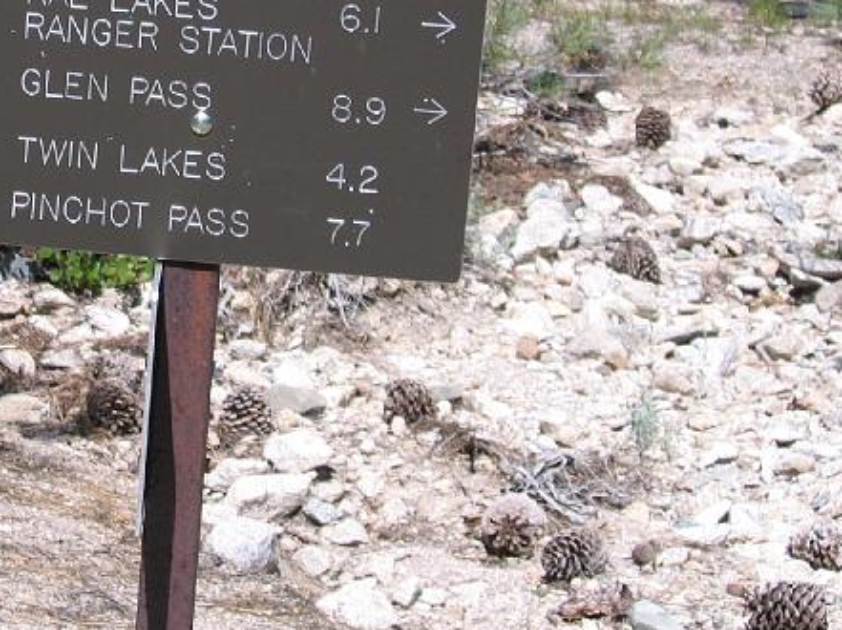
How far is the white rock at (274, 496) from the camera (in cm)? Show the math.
Edge pixels: (226, 494), (308, 497)
Physical size: about 19.8 cm
Apparent size = sqrt((308 - 226)^2 + (497 - 494)^2) = 82 px
Focal length: about 1940 px
Distance = focal length * physical size / apparent size = 1940 * 19.8 / 82 = 468.4 cm
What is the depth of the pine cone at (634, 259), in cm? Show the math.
Edge pixels: (607, 263), (659, 263)
Physical size: about 15.7 cm
Apparent size = 659 - 607 = 52 px
Distance = focal length * physical size / apparent size = 1940 * 15.7 / 52 = 585.7 cm
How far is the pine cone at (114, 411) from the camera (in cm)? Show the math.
Edge pixels: (81, 410), (141, 410)
Physical size: about 15.2 cm
Apparent size = 141 - 81 = 60 px
Distance = focal length * physical size / apparent size = 1940 * 15.2 / 60 = 491.5 cm
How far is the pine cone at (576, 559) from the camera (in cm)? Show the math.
Edge pixels: (539, 557), (606, 557)
Physical size: about 15.2 cm
Apparent size = 606 - 539 = 67 px
Distance = focal length * physical size / apparent size = 1940 * 15.2 / 67 = 440.1 cm
